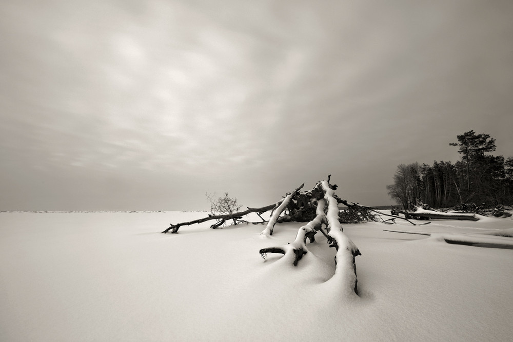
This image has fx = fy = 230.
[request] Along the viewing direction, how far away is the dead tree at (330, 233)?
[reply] 328.8 centimeters or so.
